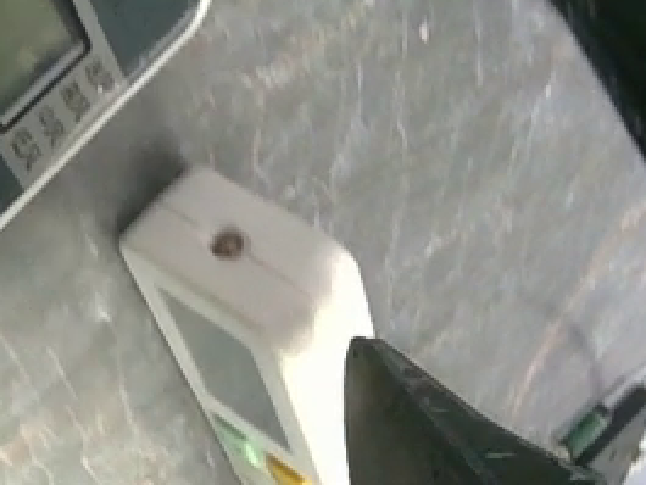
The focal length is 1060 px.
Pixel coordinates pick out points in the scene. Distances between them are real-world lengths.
- What's the length of the vector from point (1, 67) to point (498, 444)? Reply in plain English.
- ~65 mm
- Need the closer of point (520, 420) and point (617, 400) to the camera. Reply in plain English.
- Point (520, 420) is closest.
- Is point (498, 444) less than 70 mm out from the lens?
- no
- What's the distance to point (308, 374) from the camera position? Reply in plain English.
- 161 mm from the camera.
- Is point (62, 127) in excess of 200 mm from the lens?
- no
- Determine the distance from point (308, 374) to point (520, 420). Reply in plain English.
- Approximately 264 mm.
